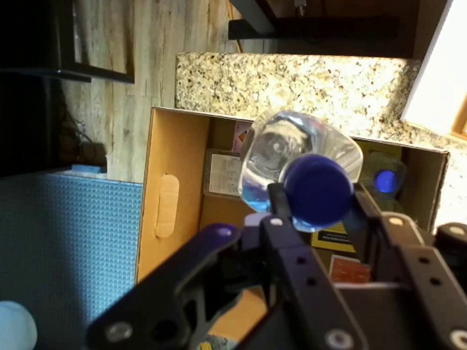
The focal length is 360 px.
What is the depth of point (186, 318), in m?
0.093
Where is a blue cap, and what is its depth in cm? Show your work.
Pixel: (316, 183)
Edges: (307, 154), (330, 224)
Size in pixels = √((330 − 307)² + (224 − 154)²) = 74 px
Real size ≈ 3.3 cm
Depth = focal length × real size / size in pixels = 360 × 3.3 / 74 = 16.1 cm
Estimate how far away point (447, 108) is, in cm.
63.4
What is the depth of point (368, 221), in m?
0.145
